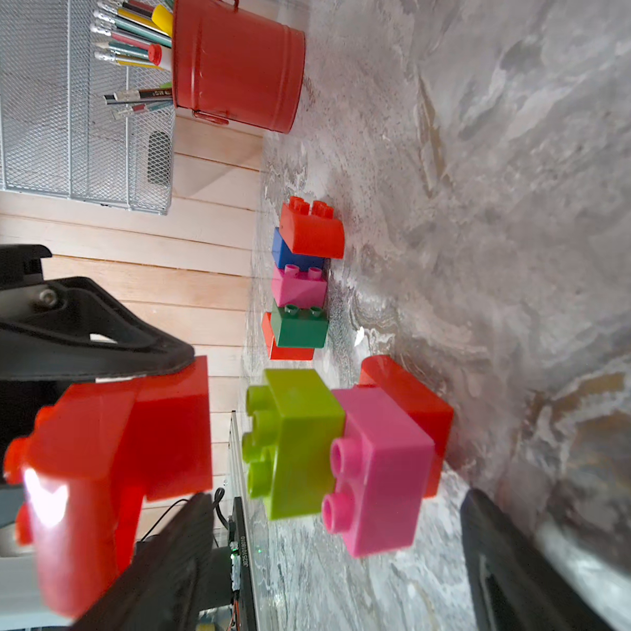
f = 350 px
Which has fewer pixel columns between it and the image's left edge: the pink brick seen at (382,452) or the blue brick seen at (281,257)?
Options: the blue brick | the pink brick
the blue brick

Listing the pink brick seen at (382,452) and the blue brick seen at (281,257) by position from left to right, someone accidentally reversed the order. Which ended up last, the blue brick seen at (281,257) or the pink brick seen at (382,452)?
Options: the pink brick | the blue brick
the blue brick

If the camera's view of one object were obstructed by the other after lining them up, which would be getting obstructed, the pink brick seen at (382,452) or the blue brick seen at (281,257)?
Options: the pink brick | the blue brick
the blue brick

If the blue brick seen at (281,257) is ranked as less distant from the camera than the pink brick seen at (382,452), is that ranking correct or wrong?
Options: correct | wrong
wrong

